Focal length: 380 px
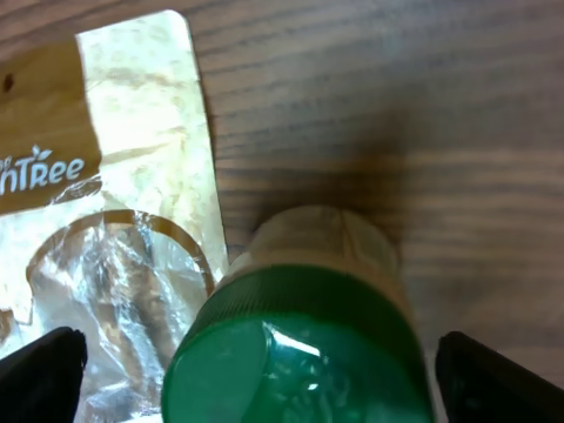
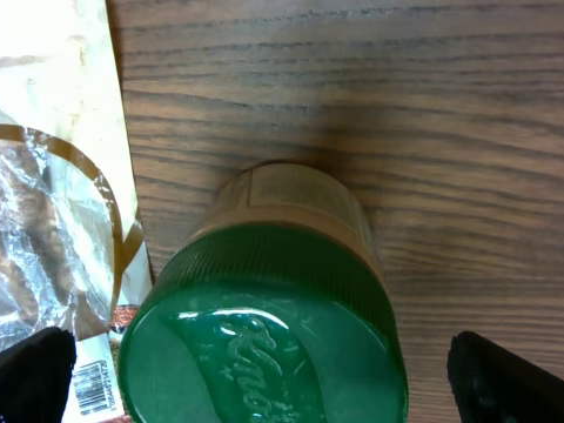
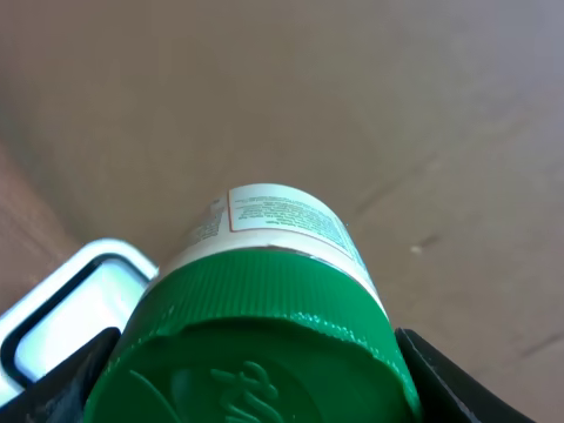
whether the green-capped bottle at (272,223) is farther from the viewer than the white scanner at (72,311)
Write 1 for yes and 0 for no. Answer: 0
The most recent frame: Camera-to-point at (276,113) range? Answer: roughly 27.0 cm
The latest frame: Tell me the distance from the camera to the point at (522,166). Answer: roughly 23.5 cm
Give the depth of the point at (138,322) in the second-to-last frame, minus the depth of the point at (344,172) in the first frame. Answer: -7.6 cm
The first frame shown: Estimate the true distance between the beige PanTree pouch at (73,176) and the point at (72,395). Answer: roughly 9.2 cm
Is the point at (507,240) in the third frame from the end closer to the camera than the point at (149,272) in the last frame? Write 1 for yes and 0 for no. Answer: 1
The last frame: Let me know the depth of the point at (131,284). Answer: roughly 22.3 cm
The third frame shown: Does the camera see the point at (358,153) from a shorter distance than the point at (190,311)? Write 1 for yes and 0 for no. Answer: 0
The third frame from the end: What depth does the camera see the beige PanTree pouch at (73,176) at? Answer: roughly 14.9 cm
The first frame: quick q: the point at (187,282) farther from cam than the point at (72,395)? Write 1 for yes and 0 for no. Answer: 1
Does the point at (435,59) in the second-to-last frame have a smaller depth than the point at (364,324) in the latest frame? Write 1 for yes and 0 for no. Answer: 0
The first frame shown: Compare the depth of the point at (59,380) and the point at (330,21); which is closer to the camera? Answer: the point at (59,380)
